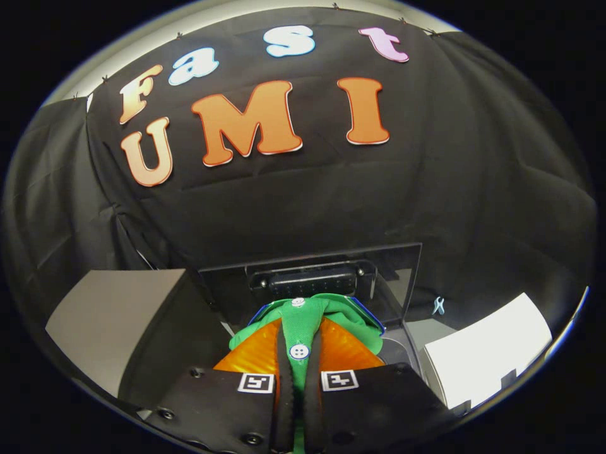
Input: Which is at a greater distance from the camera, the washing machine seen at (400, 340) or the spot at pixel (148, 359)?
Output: the washing machine seen at (400, 340)
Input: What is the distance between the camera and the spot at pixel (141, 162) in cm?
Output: 70.3cm
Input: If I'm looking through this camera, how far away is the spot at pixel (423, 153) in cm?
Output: 67.0cm
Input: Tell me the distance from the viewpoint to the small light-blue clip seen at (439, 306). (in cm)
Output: 94.3cm
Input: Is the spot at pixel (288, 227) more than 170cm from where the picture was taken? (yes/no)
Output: no
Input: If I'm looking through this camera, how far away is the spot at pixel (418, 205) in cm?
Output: 75.8cm
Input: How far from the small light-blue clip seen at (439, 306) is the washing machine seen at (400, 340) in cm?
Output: 89.0cm
